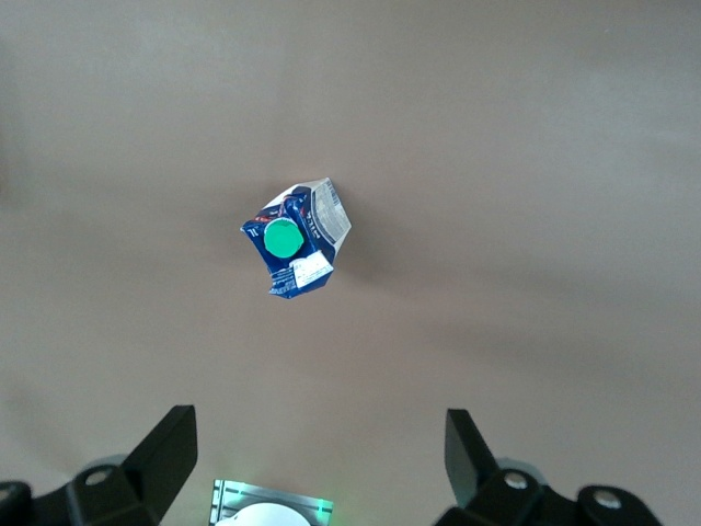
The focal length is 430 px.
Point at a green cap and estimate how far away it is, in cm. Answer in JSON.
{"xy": [283, 240], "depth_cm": 36.1}
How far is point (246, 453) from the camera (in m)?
0.66
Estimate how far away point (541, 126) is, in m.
0.51
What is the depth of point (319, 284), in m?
0.38
